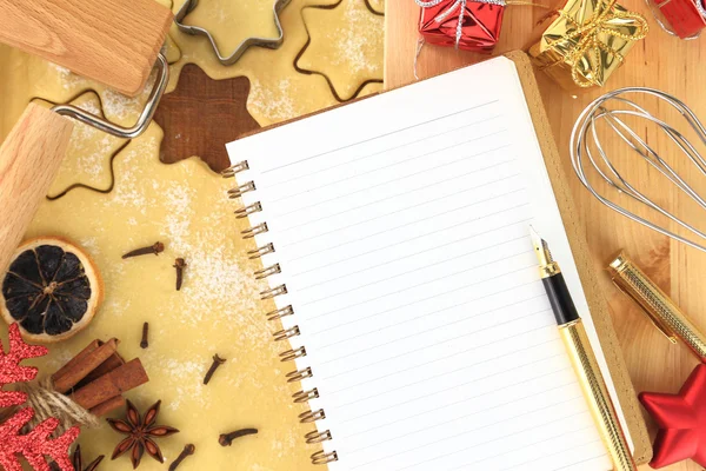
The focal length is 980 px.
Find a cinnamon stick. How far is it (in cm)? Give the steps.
Location: (111, 384)
Endpoints: (75, 402), (144, 369)
Size in the image = √((144 − 75)² + (402 − 369)²) = 76 px
Real size ≈ 3.8 cm
Distance = focal length × real size ÷ size in the image = 980 × 3.8 ÷ 76 = 49.0 cm
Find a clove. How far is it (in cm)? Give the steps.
Location: (146, 251)
Endpoints: (122, 256), (164, 246)
Size in the image = √((164 − 122)² + (256 − 246)²) = 43 px
Real size ≈ 2.2 cm
Distance = focal length × real size ÷ size in the image = 980 × 2.2 ÷ 43 = 50.1 cm
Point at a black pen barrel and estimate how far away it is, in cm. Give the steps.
Location: (560, 299)
Endpoints: (551, 276), (570, 322)
Size in the image = √((570 − 551)² + (322 − 276)²) = 50 px
Real size ≈ 2.1 cm
Distance = focal length × real size ÷ size in the image = 980 × 2.1 ÷ 50 = 41.2 cm
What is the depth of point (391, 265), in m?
0.43
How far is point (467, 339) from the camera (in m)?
0.43
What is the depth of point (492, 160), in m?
0.43
